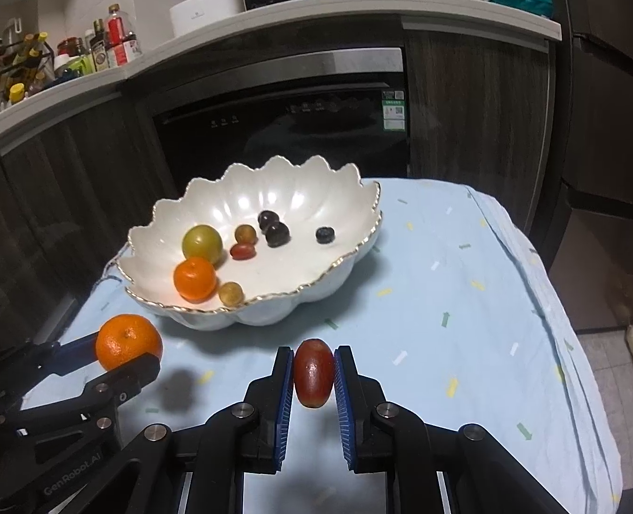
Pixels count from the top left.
Query: Find the depth of pixel (181, 375). Measure in metres. Reply in plain English.
Result: The camera is 0.211 metres from pixel (181, 375).
Query: What distance separates pixel (294, 497) from the camera? Measure in metres. Reply in plain English.
Result: About 0.129 metres.
Query: From pixel (123, 482), how far is pixel (104, 364)? Measure in metres. Reply in plain English.
Result: 0.126 metres or so.
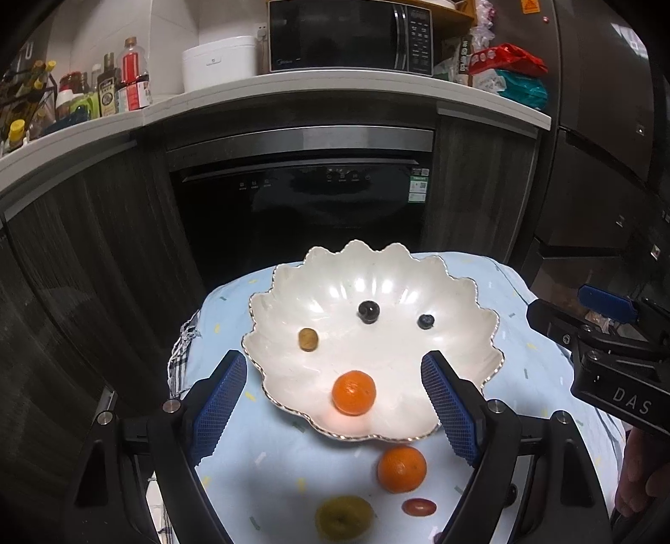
Query: Find the depth of pixel (462, 163). Measure in metres. Reply in plain English.
Result: The camera is 0.513 metres from pixel (462, 163).
Query: What distance separates pixel (440, 239) from the camera? Measure in metres. Reply in plain English.
Result: About 0.638 metres.
Query: From pixel (350, 403), how far is pixel (440, 239)? Measure in metres. Reply in plain English.
Result: 0.535 metres or so.
